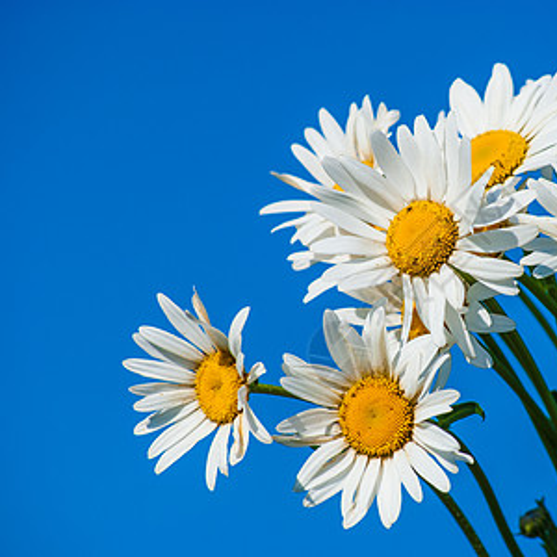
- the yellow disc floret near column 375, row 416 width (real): 0.7in.
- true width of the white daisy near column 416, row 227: 2.3in.
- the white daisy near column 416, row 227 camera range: 11.8in.
